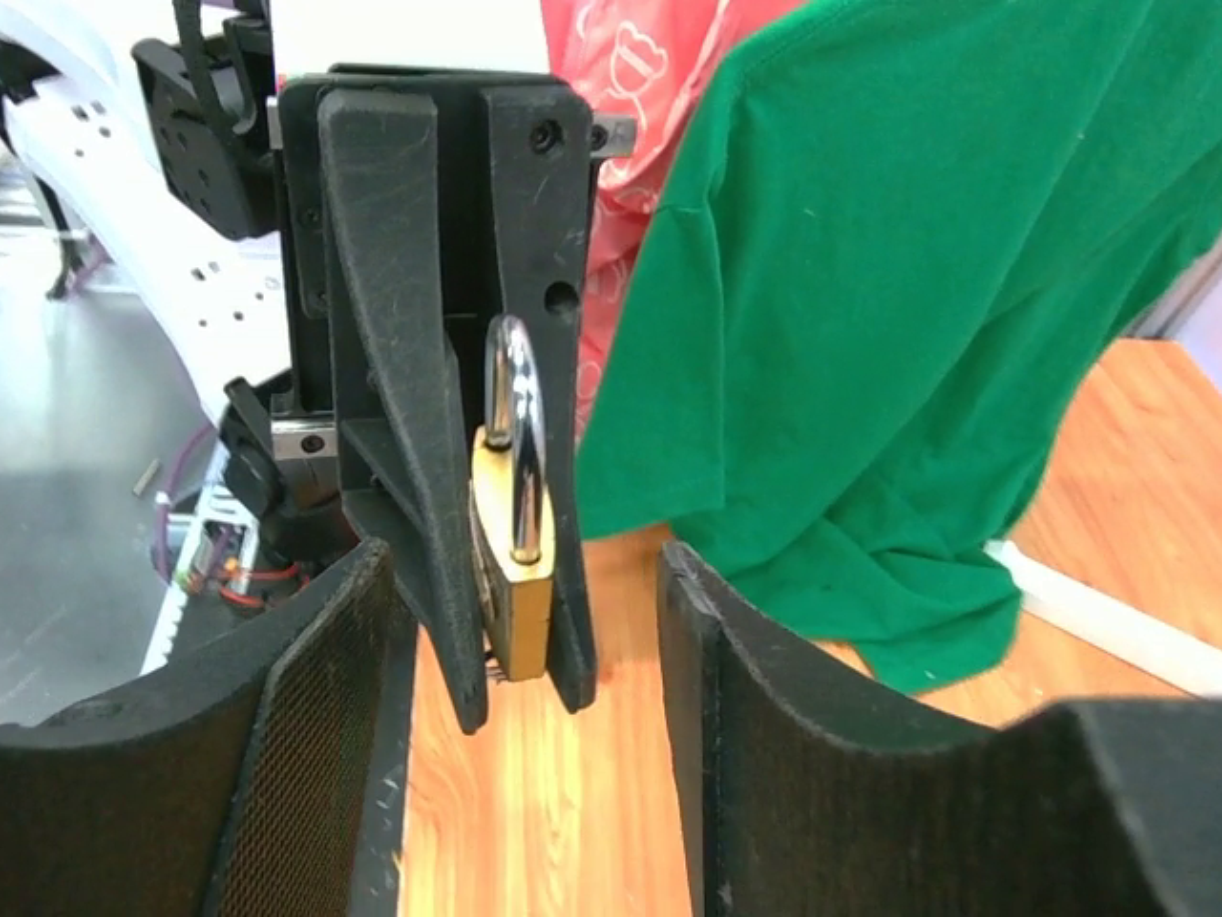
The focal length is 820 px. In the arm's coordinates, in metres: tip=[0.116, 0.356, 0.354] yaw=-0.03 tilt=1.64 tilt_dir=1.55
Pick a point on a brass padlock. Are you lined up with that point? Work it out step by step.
Brass padlock: pixel (510, 505)
Spot straight below the gripper: (527, 561)
Offset right in the picture ~ -0.004 m
Offset up in the picture ~ 0.010 m
Picture right, in the arm's axes = (cos(yaw), sin(yaw)) = (cos(-0.03), sin(-0.03)) = (1.000, -0.030)
Picture up, in the arm's axes = (-sin(yaw), cos(yaw)) = (0.030, 1.000)
Move = offset right * picture right + offset up * picture up = -0.004 * (1.000, -0.030) + 0.010 * (0.030, 1.000) = (-0.004, 0.010) m
New position = tip + move = (0.116, 0.356) + (-0.004, 0.010) = (0.112, 0.366) m
Length of the move = sqrt((-0.004)**2 + 0.010**2) = 0.011 m
Lined up (within 0.02 m)? 0.011 < 0.02, so yes
